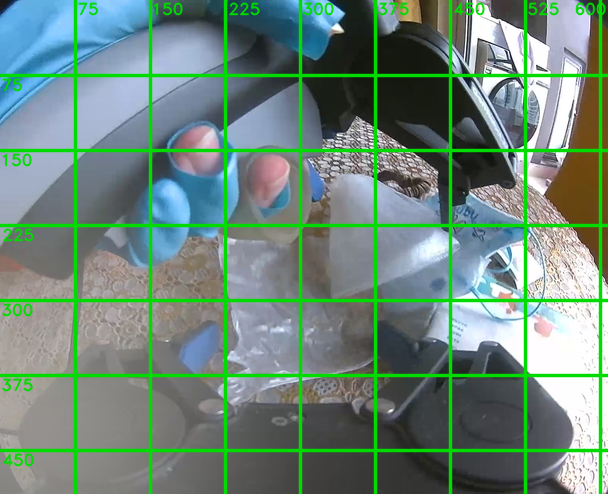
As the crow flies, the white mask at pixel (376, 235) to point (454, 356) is 4.6in.
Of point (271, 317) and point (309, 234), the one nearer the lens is point (271, 317).
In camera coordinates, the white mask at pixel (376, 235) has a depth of 7.2in.
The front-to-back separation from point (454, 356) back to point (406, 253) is 3.5in.
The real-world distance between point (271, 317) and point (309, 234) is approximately 3.3in.
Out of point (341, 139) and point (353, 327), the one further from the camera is point (341, 139).
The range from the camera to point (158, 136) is 2.3in.
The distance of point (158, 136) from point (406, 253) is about 5.9in.
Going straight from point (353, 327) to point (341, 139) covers 12.6in.
